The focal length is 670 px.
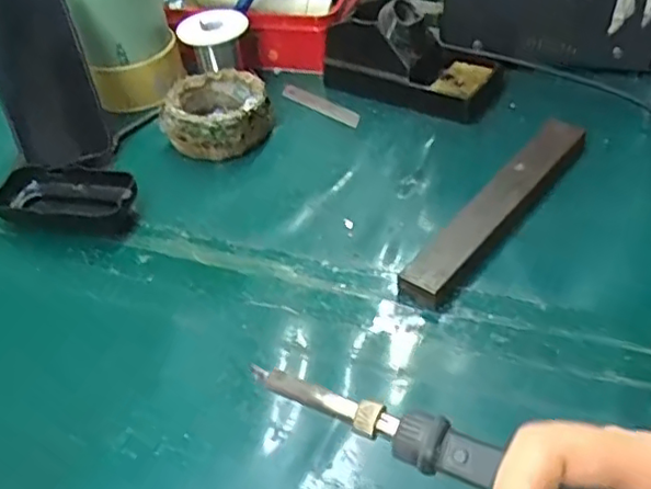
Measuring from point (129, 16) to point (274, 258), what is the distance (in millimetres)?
273

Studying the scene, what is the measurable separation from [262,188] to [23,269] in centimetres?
18.4

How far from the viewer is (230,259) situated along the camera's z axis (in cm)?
47.3

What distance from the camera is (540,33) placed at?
59.9 centimetres

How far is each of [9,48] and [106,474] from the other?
0.35 m

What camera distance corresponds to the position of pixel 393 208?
497 millimetres

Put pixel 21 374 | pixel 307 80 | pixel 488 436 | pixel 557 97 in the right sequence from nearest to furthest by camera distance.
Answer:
pixel 488 436 → pixel 21 374 → pixel 557 97 → pixel 307 80

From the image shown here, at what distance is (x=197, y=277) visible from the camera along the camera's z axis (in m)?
0.46

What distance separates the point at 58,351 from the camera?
1.383ft

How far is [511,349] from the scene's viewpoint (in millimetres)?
394

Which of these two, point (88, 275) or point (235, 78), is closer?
point (88, 275)

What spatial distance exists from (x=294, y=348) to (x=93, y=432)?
0.12 meters

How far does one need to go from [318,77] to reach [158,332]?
1.027 ft

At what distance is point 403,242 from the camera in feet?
1.55

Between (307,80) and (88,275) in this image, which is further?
(307,80)

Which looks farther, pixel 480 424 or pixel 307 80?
pixel 307 80

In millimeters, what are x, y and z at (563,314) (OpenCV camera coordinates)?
(144, 42, 406)

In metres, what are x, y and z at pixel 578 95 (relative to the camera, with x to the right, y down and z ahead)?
(0.209, -0.123, 0.559)

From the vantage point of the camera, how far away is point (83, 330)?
43.3cm

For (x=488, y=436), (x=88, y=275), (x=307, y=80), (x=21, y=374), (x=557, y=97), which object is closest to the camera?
(x=488, y=436)

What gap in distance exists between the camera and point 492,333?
1.324ft

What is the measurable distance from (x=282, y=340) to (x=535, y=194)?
221mm

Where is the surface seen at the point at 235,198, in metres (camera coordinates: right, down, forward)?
(-0.070, -0.035, 0.522)
